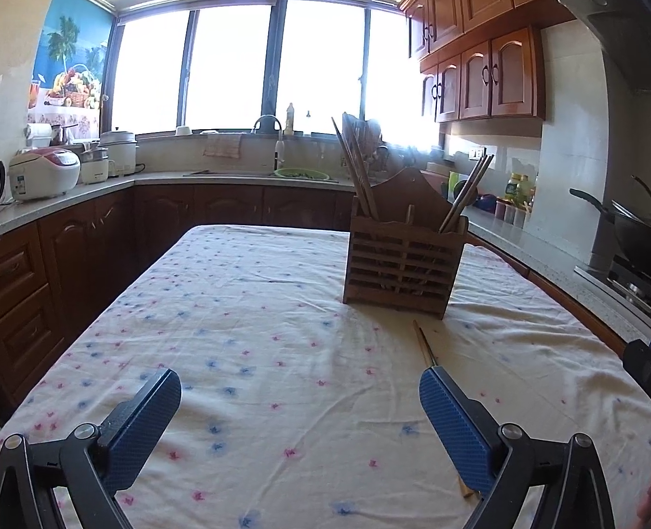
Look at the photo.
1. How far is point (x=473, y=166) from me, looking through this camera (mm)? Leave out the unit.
1719
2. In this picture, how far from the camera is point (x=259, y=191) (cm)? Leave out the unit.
140.6
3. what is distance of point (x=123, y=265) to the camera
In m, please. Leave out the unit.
1.284
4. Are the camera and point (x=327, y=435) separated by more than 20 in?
No.
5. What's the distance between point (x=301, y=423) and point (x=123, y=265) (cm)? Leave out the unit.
149.4
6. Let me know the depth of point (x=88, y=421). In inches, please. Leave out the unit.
5.8
